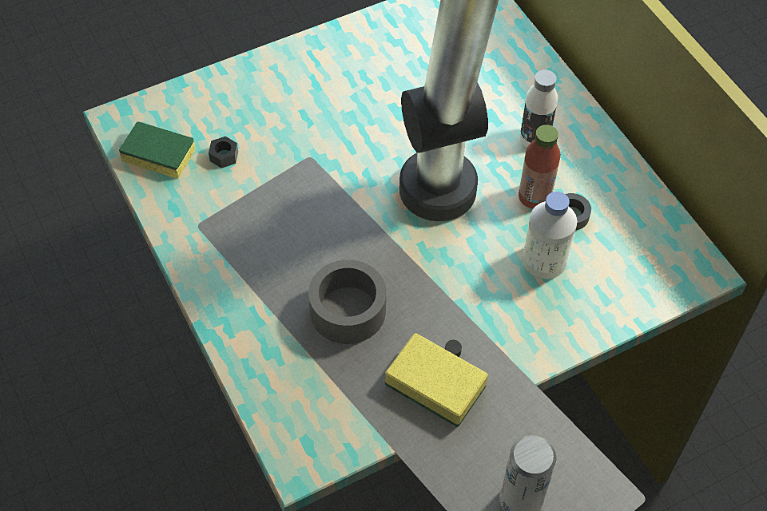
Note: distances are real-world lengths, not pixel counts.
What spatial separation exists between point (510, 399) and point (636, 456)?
0.795 m

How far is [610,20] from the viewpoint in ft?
5.690

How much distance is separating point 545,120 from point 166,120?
563 millimetres

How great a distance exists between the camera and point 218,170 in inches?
68.88

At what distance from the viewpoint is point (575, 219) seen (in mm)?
1584

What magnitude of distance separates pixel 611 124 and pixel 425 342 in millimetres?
494

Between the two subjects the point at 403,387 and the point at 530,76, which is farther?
the point at 530,76

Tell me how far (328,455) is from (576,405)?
3.026 ft

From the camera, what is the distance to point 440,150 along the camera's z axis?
5.260ft

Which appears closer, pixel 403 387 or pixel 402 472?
pixel 403 387

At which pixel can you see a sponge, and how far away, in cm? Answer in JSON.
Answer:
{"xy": [435, 379], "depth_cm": 152.5}

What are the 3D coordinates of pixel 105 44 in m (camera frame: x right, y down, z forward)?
(-0.655, -0.497, 2.824)

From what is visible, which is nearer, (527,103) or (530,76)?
(527,103)

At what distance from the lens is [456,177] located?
1.667 meters

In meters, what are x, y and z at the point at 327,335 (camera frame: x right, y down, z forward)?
(-0.073, 0.106, 1.585)

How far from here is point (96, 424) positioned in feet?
7.469

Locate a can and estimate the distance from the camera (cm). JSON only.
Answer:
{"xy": [527, 474], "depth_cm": 134.7}

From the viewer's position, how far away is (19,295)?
2435 millimetres

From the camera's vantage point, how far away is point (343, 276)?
161.7 cm
